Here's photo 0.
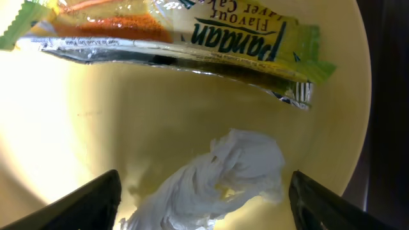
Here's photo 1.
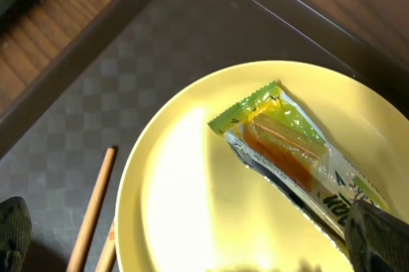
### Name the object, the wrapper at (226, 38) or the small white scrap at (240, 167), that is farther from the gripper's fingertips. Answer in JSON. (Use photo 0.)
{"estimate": "wrapper"}

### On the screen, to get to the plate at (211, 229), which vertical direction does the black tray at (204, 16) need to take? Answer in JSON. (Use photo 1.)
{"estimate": "down"}

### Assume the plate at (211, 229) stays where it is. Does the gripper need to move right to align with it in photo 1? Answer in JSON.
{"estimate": true}

